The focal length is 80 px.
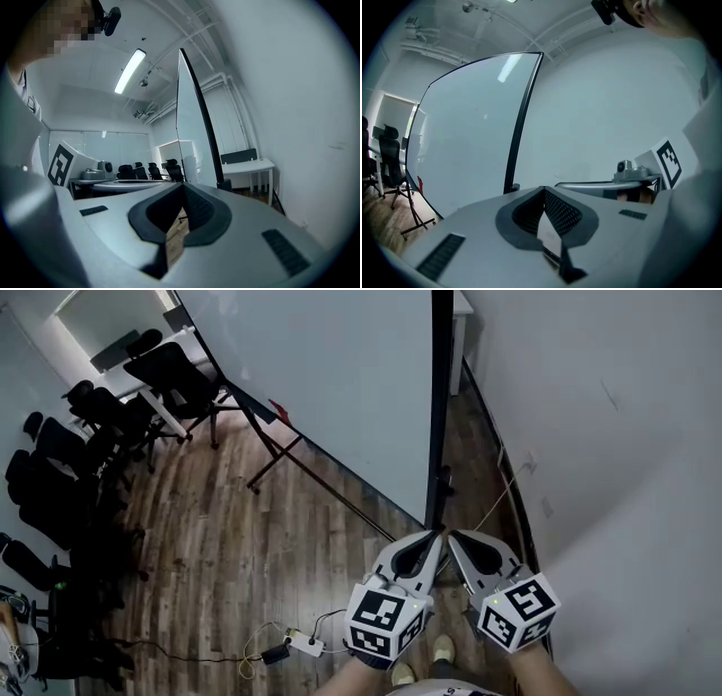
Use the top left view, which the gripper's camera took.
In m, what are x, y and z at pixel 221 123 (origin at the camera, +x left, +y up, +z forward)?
(-1.002, 0.473, 1.966)

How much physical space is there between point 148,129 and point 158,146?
0.877m

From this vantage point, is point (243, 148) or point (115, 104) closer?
point (243, 148)

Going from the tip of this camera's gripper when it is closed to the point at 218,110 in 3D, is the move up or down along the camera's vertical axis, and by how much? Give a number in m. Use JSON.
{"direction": "up", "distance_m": 0.867}

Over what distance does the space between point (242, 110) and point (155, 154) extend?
345.1 cm

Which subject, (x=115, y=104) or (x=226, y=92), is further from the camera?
(x=115, y=104)

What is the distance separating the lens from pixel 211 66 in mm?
1500

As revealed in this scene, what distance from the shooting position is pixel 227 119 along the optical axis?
187.4 centimetres

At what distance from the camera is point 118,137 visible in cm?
257.7

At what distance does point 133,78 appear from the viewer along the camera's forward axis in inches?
79.60

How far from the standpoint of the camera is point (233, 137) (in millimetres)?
1825

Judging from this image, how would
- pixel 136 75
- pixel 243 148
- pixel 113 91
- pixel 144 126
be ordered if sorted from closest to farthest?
pixel 243 148
pixel 136 75
pixel 113 91
pixel 144 126

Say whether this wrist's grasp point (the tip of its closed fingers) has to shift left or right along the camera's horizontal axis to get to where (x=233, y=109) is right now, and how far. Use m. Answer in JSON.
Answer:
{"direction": "right", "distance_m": 1.237}

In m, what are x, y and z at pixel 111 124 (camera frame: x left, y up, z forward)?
(2.477, 0.650, 2.450)

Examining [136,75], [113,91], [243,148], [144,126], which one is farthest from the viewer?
[144,126]

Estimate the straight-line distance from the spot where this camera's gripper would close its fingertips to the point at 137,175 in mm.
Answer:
3055

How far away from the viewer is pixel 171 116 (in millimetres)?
3090

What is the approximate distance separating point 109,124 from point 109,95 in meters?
1.203

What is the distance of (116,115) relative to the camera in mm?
2639

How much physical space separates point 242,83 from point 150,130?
12.083ft

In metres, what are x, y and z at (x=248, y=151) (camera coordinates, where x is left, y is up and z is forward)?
(-1.442, -0.195, 1.535)

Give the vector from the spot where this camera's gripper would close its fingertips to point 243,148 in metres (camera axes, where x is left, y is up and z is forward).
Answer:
(-1.416, -0.091, 1.581)

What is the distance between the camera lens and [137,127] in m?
3.221

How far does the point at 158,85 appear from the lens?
2583 mm

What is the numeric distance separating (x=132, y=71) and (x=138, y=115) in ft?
7.030

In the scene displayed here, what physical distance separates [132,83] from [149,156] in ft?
8.953
